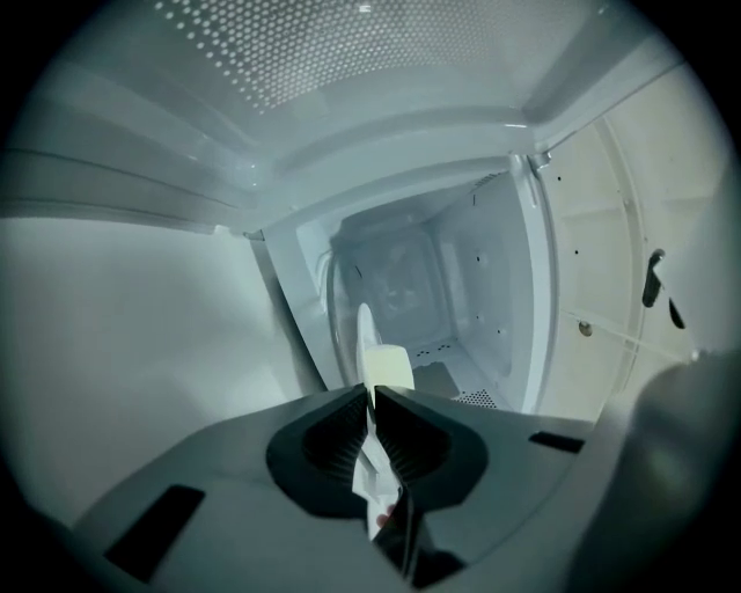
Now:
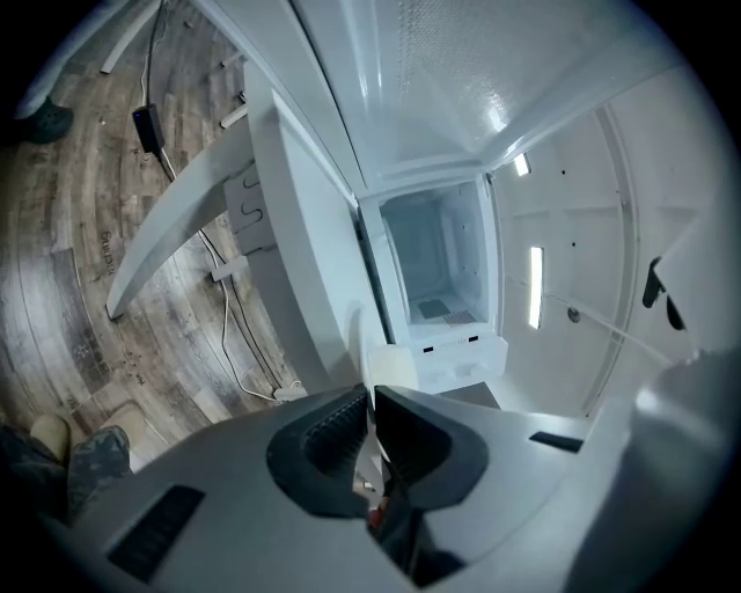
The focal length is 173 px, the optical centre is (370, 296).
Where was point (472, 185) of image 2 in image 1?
[504, 181]
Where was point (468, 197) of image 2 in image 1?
[490, 205]
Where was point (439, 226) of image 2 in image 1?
[438, 255]
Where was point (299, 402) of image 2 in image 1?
on the gripper
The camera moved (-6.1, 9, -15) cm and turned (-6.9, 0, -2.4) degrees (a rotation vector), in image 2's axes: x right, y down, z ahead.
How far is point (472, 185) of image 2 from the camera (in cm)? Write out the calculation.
In image 1: (504, 181)
Lens distortion: too large to triangulate
Depth ~ 24.6 cm
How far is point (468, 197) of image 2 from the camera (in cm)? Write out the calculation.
In image 1: (490, 205)
Lens distortion: too large to triangulate
Depth ~ 27.6 cm
